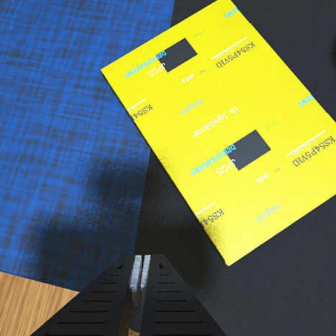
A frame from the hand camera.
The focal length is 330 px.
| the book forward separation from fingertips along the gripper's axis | 201 millimeters. |
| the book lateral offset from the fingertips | Right: 63 millimeters. |
